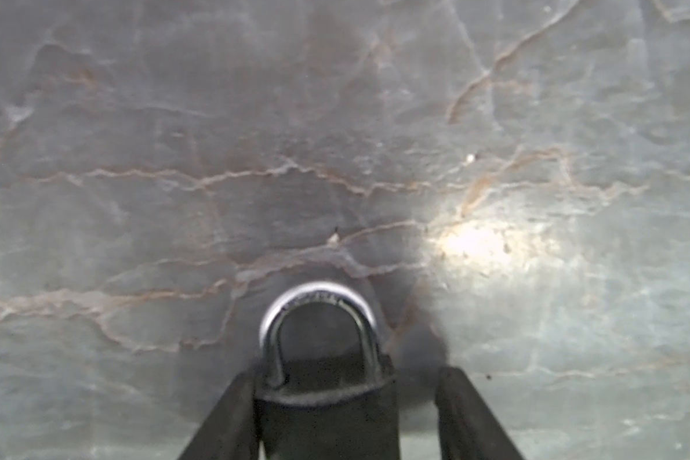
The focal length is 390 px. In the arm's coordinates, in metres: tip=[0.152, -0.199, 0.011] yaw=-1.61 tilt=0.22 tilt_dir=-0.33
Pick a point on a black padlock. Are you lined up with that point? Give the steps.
Black padlock: at (326, 413)
Where the gripper would land: (339, 398)
Error right in the picture ≈ -0.003 m
Error up in the picture ≈ 0.007 m (as if seen from straight overhead; perspective puts the point's pixel below the landing spot)
Picture right, in the arm's axes = (cos(yaw), sin(yaw)) = (cos(-1.61), sin(-1.61)) = (-0.039, -0.999)
Picture up, in the arm's axes = (-sin(yaw), cos(yaw)) = (0.999, -0.039)
Move = error right · picture right + error up · picture up = -0.003 · (-0.039, -0.999) + 0.007 · (0.999, -0.039) = (0.007, 0.003) m
Goal = tip + move = (0.152, -0.199) + (0.007, 0.003) = (0.159, -0.196) m
Distance to move = √(0.007² + 0.003²) = 0.008 m
Lined up (within 0.02 m)? 0.008 < 0.02, so yes
